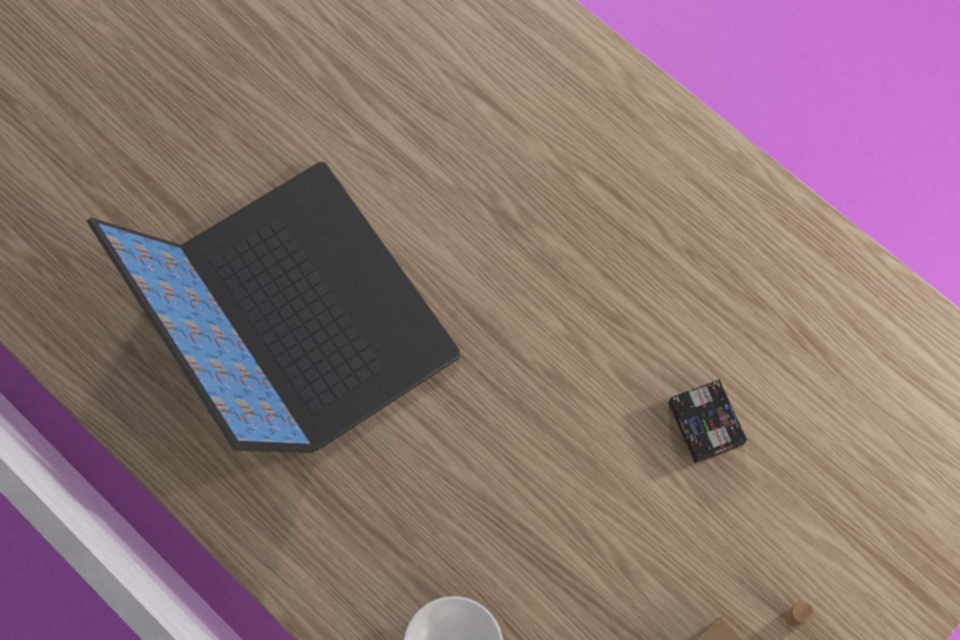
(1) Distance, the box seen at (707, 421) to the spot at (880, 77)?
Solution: 1.19 metres
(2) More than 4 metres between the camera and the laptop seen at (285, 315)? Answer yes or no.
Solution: no
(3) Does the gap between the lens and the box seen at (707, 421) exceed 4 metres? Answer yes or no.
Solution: no
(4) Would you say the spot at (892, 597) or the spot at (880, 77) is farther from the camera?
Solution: the spot at (880, 77)
